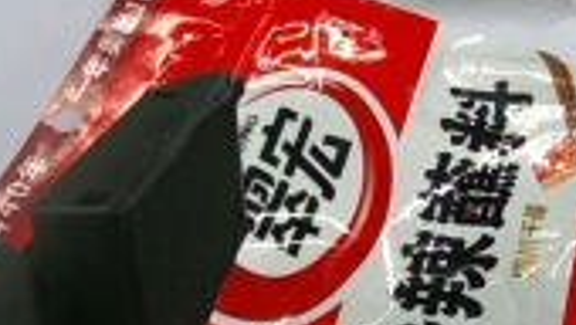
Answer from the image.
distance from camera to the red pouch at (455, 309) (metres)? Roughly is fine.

0.19 meters

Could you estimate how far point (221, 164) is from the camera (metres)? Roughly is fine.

0.10 meters

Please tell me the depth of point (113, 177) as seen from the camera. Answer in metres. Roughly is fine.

0.08 meters

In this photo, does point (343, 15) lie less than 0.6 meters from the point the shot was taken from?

yes

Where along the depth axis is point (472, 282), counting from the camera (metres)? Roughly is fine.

0.19 meters

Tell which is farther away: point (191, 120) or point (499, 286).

point (499, 286)

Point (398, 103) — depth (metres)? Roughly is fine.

0.23 meters

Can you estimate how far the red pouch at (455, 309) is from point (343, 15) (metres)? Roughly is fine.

0.11 meters

